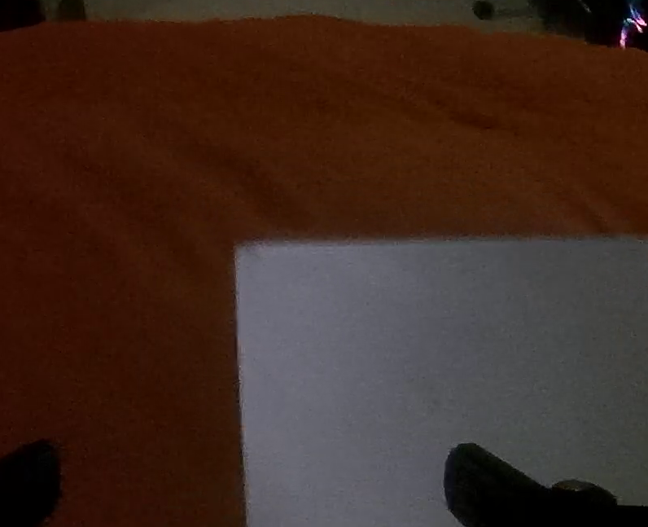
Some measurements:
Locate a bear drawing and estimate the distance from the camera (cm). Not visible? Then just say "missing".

missing

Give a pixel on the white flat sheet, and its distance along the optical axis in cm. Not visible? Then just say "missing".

x=471, y=393, 35.2 centimeters

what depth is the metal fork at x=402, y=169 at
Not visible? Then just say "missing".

missing

